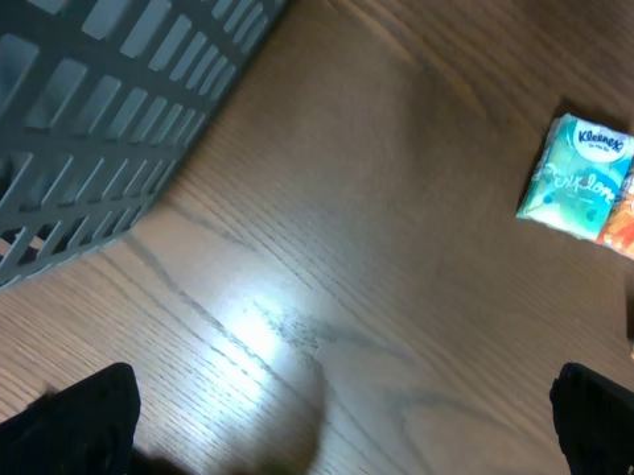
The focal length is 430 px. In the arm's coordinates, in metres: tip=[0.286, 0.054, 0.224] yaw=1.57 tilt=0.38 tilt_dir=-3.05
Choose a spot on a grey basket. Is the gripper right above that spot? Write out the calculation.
Grey basket: pixel (71, 87)
Where the gripper would land: (350, 259)
Gap right in the picture ≈ -0.098 m
Gap up in the picture ≈ 0.082 m
Picture right, in the arm's axes = (cos(yaw), sin(yaw)) = (cos(1.57), sin(1.57)) = (0.001, 1.000)
Picture up, in the arm's axes = (-sin(yaw), cos(yaw)) = (-1.000, 0.001)
Move = gap right × picture right + gap up × picture up = -0.098 × (0.001, 1.000) + 0.082 × (-1.000, 0.001) = (-0.082, -0.098) m
Goal = tip + move = (0.286, 0.054) + (-0.082, -0.098) = (0.204, -0.044) m
Distance to move = √((-0.082)² + (-0.098)²) = 0.128 m
Lined up (within 0.02 m)? 0.128 ≥ 0.02, so no
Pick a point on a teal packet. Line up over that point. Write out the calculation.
Teal packet: pixel (589, 152)
Where the gripper would land: (350, 259)
Gap right in the picture ≈ 0.157 m
Gap up in the picture ≈ 0.078 m
Picture right, in the arm's axes = (cos(yaw), sin(yaw)) = (cos(1.57), sin(1.57)) = (0.001, 1.000)
Picture up, in the arm's axes = (-sin(yaw), cos(yaw)) = (-1.000, 0.001)
Move = gap right × picture right + gap up × picture up = 0.157 × (0.001, 1.000) + 0.078 × (-1.000, 0.001) = (-0.078, 0.157) m
Goal = tip + move = (0.286, 0.054) + (-0.078, 0.157) = (0.208, 0.211) m
Distance to move = √((-0.078)² + 0.157²) = 0.175 m
Lined up to begin with (within 0.02 m)? 0.175 ≥ 0.02, so no
